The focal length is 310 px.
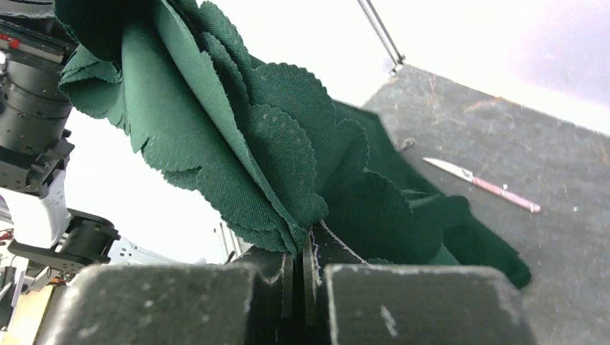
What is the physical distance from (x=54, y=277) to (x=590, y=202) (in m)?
0.98

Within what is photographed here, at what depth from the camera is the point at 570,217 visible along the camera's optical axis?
449mm

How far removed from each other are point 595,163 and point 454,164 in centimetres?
20.4

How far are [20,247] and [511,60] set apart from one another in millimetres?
897

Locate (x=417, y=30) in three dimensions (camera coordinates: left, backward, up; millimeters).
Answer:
(-280, -757, 351)

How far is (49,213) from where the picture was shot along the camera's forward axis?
43.5 cm

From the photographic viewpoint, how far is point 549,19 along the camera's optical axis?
44.4 cm

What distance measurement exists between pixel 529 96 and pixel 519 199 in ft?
0.72

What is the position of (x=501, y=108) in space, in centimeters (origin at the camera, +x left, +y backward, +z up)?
(-39.4, -61.5, 13.0)

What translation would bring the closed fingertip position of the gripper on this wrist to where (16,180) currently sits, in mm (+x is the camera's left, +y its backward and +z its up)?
(333, -209, 8)

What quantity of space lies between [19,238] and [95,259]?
110 millimetres

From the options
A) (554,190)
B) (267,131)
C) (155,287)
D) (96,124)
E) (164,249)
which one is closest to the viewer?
(155,287)

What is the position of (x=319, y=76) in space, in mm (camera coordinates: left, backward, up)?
(-45, -894, 279)

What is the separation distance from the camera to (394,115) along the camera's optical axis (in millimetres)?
794

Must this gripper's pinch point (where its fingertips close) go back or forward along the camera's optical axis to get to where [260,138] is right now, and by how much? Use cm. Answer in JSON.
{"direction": "back", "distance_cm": 5.2}

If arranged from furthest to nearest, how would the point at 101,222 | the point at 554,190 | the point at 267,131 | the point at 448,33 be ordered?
the point at 448,33
the point at 101,222
the point at 554,190
the point at 267,131

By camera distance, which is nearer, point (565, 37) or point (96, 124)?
point (565, 37)

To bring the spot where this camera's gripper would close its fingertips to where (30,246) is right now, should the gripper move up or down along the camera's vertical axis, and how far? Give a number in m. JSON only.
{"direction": "down", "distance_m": 0.100}

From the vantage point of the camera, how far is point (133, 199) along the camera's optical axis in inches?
34.86

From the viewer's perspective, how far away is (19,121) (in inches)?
12.12

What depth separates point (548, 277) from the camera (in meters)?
0.43

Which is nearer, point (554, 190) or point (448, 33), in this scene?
point (554, 190)

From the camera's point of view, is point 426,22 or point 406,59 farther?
point 406,59

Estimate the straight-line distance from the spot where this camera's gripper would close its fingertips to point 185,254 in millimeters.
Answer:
1022

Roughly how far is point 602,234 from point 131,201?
1.01 metres

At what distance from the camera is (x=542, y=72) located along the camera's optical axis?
52.9cm

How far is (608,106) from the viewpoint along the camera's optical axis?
0.48 metres
